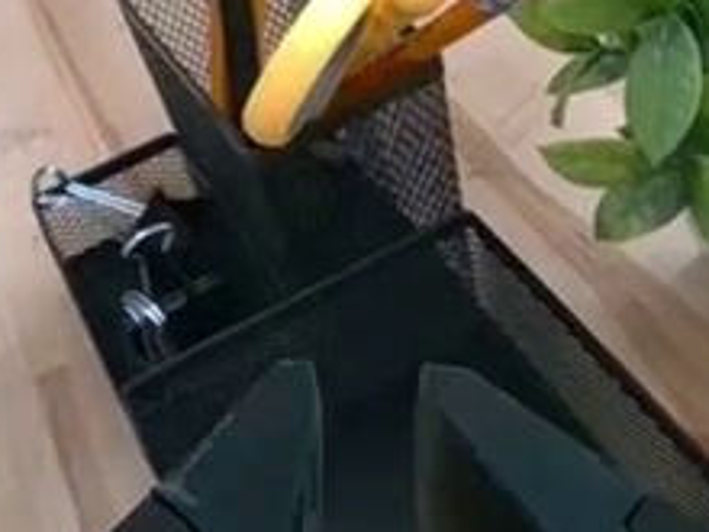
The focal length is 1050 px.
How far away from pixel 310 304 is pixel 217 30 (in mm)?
96

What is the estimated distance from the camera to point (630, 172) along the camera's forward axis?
0.216m

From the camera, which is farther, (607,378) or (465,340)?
(465,340)

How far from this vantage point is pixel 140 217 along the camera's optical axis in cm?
33.2

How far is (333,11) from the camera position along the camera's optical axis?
0.630 feet

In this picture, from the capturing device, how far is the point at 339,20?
19.2 centimetres

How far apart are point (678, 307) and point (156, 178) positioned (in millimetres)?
168

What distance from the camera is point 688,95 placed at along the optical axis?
0.666ft

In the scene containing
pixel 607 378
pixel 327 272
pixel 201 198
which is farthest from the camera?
pixel 201 198

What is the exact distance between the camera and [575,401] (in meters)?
0.277

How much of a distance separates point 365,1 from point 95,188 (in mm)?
164

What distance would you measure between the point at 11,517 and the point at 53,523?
0.56 inches

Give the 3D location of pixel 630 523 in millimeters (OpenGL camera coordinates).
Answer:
(18, -17, -73)

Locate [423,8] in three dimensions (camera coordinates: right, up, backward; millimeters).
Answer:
(13, 48, -196)

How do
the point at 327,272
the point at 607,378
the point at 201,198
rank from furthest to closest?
the point at 201,198 → the point at 327,272 → the point at 607,378

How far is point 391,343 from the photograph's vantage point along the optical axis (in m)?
0.297

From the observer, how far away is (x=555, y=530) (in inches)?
2.85

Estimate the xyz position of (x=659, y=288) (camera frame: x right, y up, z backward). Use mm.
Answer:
(90, -6, -320)

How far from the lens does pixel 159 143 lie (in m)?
0.345

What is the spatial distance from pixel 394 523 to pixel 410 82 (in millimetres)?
116
